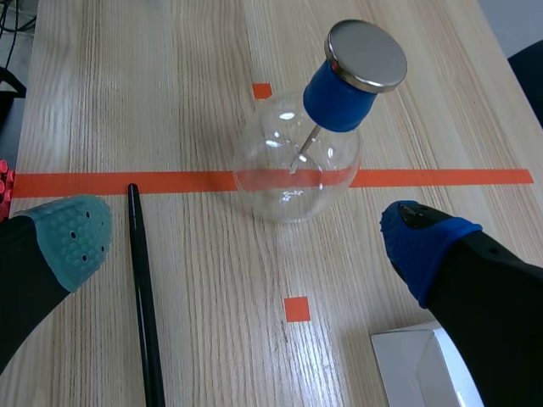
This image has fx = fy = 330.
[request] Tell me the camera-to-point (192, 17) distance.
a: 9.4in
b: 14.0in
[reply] b
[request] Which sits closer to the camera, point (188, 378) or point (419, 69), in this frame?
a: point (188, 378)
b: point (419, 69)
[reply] a
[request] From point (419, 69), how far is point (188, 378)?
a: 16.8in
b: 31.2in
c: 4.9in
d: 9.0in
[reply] a
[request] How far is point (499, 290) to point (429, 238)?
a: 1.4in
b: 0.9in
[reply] b
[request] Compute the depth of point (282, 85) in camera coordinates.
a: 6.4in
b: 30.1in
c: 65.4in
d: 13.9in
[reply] d
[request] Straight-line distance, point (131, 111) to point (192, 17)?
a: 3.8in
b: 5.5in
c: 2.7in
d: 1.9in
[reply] b
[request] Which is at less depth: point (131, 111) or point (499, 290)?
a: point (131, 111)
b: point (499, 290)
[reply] b
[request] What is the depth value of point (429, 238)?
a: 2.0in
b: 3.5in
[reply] b
